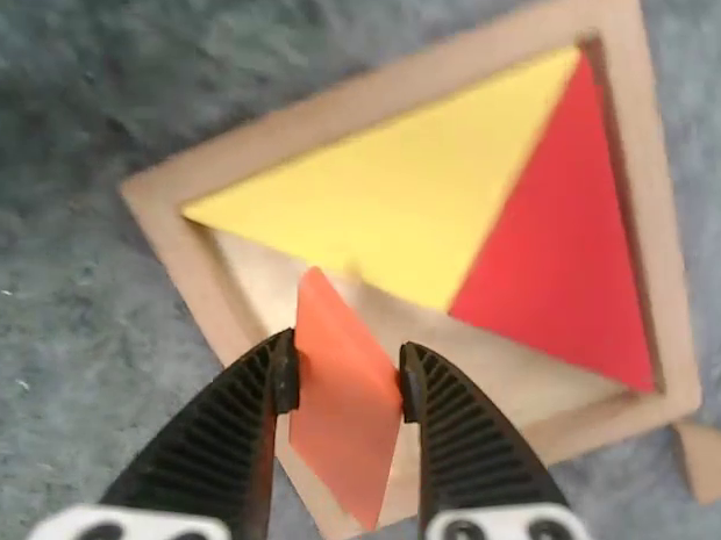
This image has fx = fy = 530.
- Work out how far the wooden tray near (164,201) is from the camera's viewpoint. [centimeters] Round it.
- The depth is 13 centimeters.
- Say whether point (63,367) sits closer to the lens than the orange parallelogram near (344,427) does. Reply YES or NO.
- NO
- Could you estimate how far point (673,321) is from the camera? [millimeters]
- About 155 millimeters.
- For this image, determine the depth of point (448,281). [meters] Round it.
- Estimated at 0.14 meters.
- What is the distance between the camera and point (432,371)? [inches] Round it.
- Approximately 4 inches.
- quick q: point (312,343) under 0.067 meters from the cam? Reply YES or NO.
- NO
